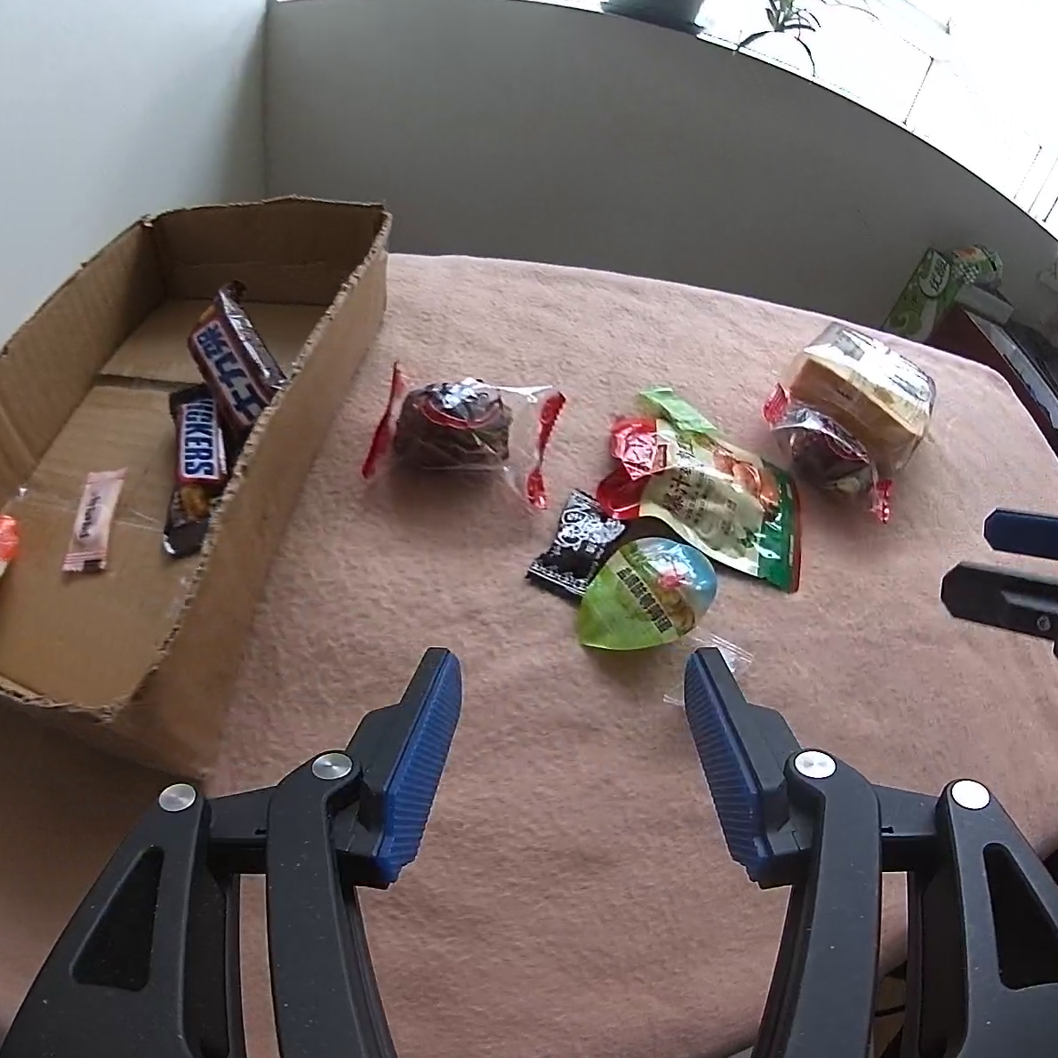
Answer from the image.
- the black candy packet @ (x=581, y=548) est. width: 2.0 cm
- the small green packet @ (x=654, y=588) aperture needed: 4.5 cm
- more distant of the pink cloth / the black candy packet @ (x=581, y=548): the black candy packet
